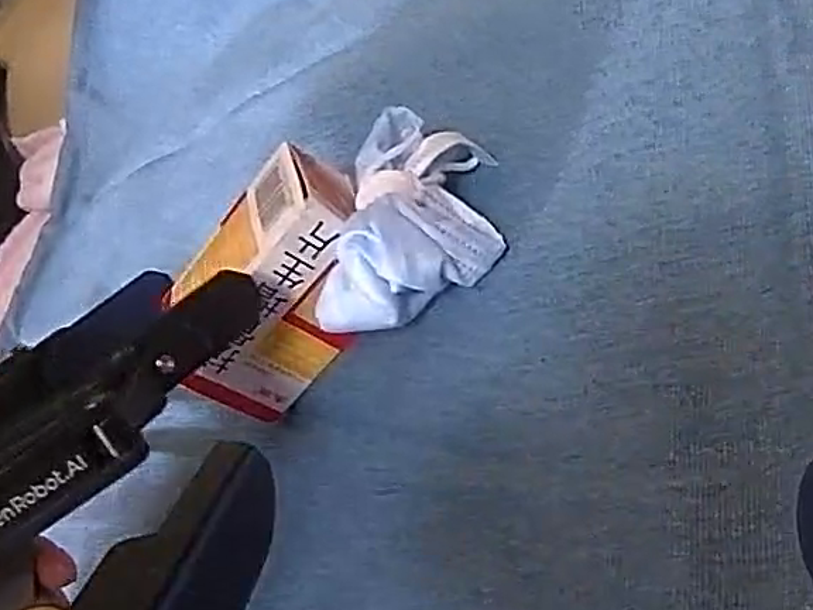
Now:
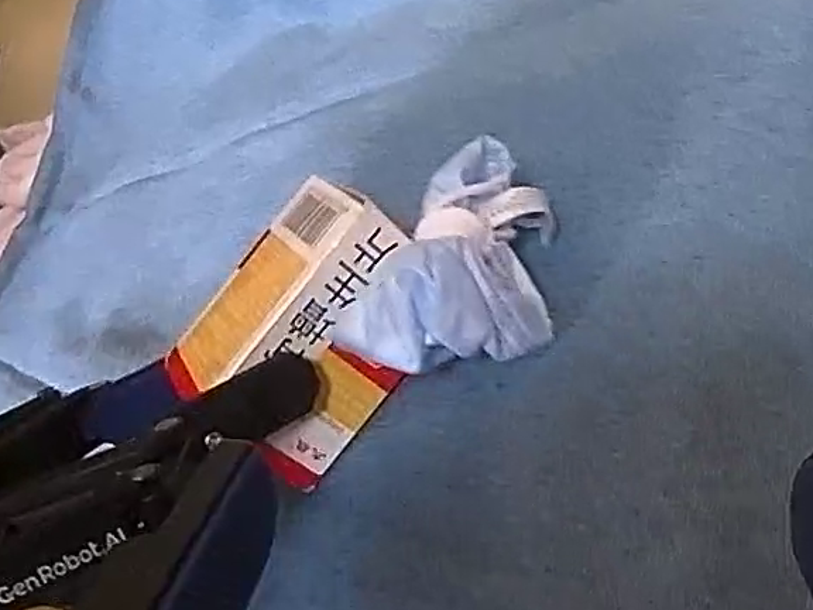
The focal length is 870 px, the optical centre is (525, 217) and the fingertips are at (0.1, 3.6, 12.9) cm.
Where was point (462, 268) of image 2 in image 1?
[399, 218]
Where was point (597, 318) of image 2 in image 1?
[559, 215]
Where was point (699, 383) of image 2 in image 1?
[655, 259]
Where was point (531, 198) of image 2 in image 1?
[450, 141]
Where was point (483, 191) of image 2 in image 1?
[402, 152]
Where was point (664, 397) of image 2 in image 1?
[624, 276]
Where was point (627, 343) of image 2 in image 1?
[588, 234]
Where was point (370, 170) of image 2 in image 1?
[355, 116]
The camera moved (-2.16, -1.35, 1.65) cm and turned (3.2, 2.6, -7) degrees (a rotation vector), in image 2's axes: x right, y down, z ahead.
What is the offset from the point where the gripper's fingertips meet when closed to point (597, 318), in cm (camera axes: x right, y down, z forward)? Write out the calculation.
Same point in image 1: (559, 215)
Lens distortion: small
Corrected for the turn = (559, 215) rotated by (-3.2, -2.6, 7) degrees = (517, 265)
Parallax in x = 517 - 597 = -80 px
Pixels from centre = 517 - 525 = -8 px
Depth = (focal length * move right - pixels from centre * move ahead) / parallax = (870 * (-2.16) - (-8) * 1.65) / (-80) = (-1879.2 - (-13.2)) / (-80) = -1866 / (-80) = 23.3 cm
Right of the camera = (x - centre x) * depth / focal length = (597 - 525) * 23.3 / 870 = 1.9 cm
Down from the camera = (y - centre y) * depth / focal length = (318 - 217) * 23.3 / 870 = 2.7 cm
Offset = (right, down, depth) - fingertips = (1.9, 2.7, 23.3) - (0.1, 3.6, 12.9) = (1.8, -0.9, 10.4) cm
If I closed now, would that point be between the fingertips? no
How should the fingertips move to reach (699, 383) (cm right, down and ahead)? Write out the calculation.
Same point in image 1: (655, 259)
Lens distortion: small
Corrected for the turn = (655, 259) rotated by (-3.2, -2.6, 7) degrees = (606, 321)
Parallax in x = 606 - 699 = -93 px
Pixels from centre = 606 - 525 = 81 px
Depth = (focal length * move right - pixels from centre * move ahead) / parallax = (870 * (-2.16) - 81 * 1.65) / (-93) = (-1879.2 - 133.65) / (-93) = -2012.85 / (-93) = 21.6 cm
Right of the camera = (x - centre x) * depth / focal length = (699 - 525) * 21.6 / 870 = 4.3 cm
Down from the camera = (y - centre y) * depth / focal length = (383 - 217) * 21.6 / 870 = 4.1 cm
Offset = (right, down, depth) - fingertips = (4.3, 4.1, 21.6) - (0.1, 3.6, 12.9) = (4.2, 0.5, 8.7) cm
If I closed now, would that point be between the fingertips? no
